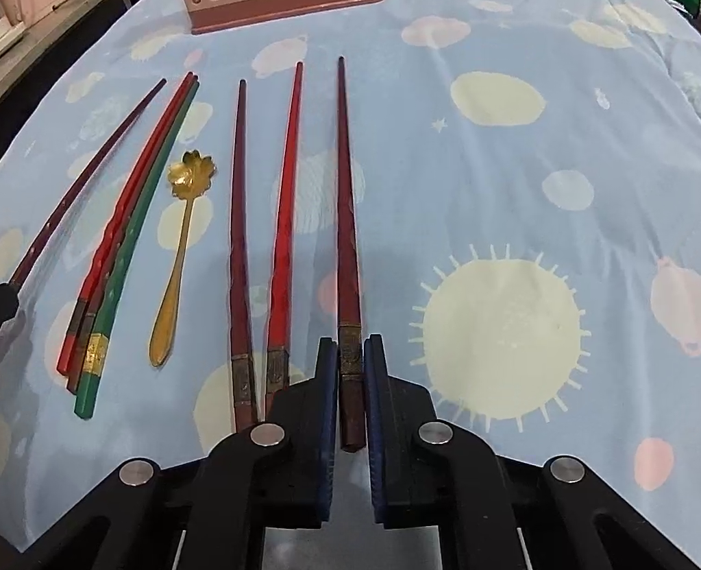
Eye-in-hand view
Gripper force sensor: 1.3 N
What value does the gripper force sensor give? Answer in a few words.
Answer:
1.3 N
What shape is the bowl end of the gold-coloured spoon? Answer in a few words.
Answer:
Like a flower
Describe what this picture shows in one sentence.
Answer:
A black gripper is positioned around a dark red chopstick on a light blue patterned cloth, with more red, brown and green chopsticks and a small gold spoon to the left.
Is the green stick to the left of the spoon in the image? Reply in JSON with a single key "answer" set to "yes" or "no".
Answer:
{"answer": "yes"}
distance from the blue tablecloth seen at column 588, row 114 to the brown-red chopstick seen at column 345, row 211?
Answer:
14.5 cm
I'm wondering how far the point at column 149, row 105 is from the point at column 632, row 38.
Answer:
37.2 cm
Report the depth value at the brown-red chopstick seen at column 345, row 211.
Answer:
18.3 cm
